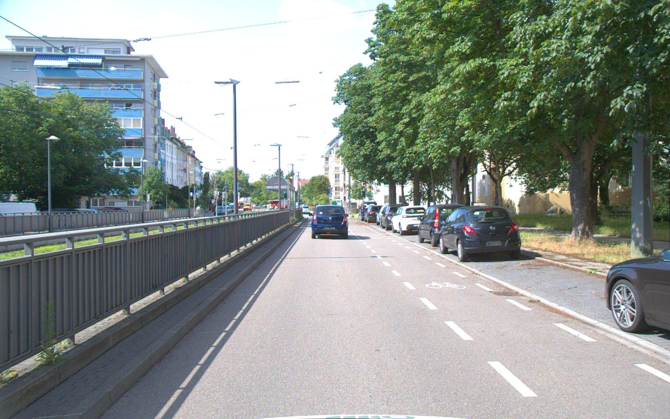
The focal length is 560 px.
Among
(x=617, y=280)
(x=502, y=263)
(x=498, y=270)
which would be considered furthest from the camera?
(x=502, y=263)

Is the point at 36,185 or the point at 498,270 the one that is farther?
the point at 36,185

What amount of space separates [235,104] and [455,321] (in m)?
10.0

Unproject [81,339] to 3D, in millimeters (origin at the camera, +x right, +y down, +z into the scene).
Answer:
(-2398, 1170, 5206)

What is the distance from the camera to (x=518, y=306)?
901cm

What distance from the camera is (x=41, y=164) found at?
51.1 m

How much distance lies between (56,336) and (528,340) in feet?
16.3

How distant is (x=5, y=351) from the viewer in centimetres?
386

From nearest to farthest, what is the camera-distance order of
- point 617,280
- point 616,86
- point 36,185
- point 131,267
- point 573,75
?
point 131,267, point 617,280, point 616,86, point 573,75, point 36,185

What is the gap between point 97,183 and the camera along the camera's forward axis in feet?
190

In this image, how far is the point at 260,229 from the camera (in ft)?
64.7

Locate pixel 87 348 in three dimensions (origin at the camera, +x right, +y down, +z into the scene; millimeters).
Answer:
(-2239, 1205, 4994)

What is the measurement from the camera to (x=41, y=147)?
4764 centimetres

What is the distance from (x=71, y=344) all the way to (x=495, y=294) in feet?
24.3

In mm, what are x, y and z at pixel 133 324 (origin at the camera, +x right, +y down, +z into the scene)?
(-2214, 1200, 6020)

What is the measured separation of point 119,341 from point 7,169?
48886 mm

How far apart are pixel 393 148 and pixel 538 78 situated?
21.8 meters

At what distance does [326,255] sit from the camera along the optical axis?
17.1 m

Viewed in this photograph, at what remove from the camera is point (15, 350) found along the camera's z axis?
4020 mm

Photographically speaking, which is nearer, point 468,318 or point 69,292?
point 69,292

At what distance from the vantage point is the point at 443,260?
1619 centimetres

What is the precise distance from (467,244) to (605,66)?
6.22 m

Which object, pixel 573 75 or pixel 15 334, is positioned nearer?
pixel 15 334
